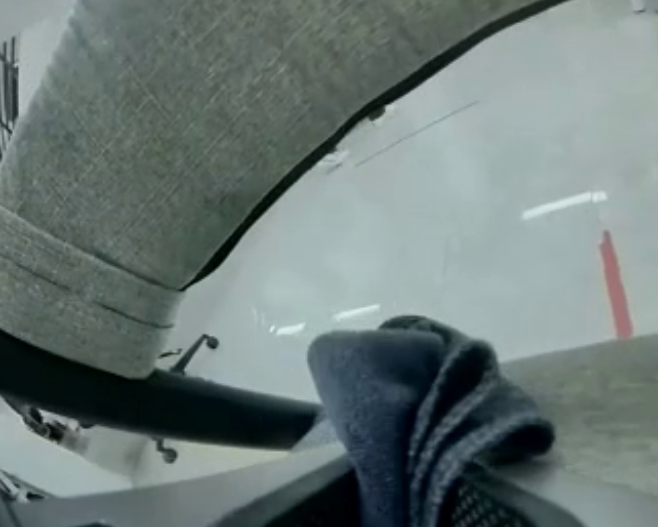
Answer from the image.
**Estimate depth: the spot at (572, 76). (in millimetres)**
945 millimetres.

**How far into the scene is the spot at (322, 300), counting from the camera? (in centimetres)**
117.2 centimetres.

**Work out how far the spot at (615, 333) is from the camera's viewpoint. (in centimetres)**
38.1 centimetres.

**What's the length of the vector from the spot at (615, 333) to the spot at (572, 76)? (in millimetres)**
1210 millimetres.

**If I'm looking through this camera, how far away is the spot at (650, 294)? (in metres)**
0.364 metres.

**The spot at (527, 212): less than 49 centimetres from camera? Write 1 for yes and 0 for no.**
0

